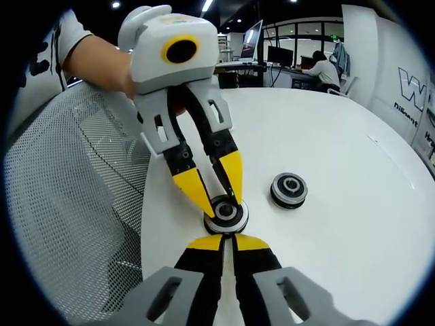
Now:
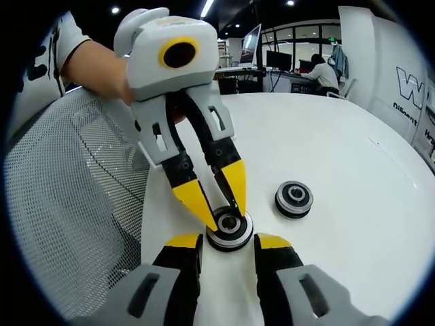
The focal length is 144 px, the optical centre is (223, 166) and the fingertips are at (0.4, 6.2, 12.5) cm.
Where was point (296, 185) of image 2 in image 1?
[291, 176]
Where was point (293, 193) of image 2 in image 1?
[288, 184]
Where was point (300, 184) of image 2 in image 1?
[295, 176]
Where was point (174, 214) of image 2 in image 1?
[173, 201]
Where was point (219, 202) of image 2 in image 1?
[217, 191]
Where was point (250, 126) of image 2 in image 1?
[249, 120]
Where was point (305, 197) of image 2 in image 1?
[300, 189]
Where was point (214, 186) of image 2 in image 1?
[212, 175]
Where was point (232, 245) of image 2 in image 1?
[228, 231]
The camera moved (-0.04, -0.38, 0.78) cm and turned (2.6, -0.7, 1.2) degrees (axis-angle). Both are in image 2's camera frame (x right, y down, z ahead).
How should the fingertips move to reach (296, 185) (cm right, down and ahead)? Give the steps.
Match in image 1: (291, 176)
Lens distortion: small
With the camera's turn undone = (291, 176) rotated by (-2.6, 0.7, -1.2) degrees = (294, 181)
Parallax in y = 181 - 185 = -4 px, too small to triangulate
Depth by eye ~ 14.6 cm
Right of the camera ~ 8.2 cm
Down from the camera ~ 2.1 cm
Offset = (right, down, depth) - fingertips = (8.2, 2.1, 14.6) - (0.4, 6.2, 12.5) = (7.8, -4.1, 2.1) cm
Would the fingertips close on that exact spot? no
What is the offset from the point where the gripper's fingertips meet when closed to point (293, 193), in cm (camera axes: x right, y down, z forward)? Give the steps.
Match in image 1: (288, 184)
Lens distortion: small
With the camera's turn undone = (288, 184) rotated by (-2.6, 0.7, -1.2) degrees = (291, 189)
Parallax in y = 189 - 193 = -4 px, too small to triangulate
Depth by eye ~ 13.8 cm
Right of the camera ~ 7.4 cm
Down from the camera ~ 2.9 cm
Offset = (right, down, depth) - fingertips = (7.4, 2.9, 13.8) - (0.4, 6.2, 12.5) = (7.0, -3.3, 1.3) cm
Would the fingertips close on that exact spot? no
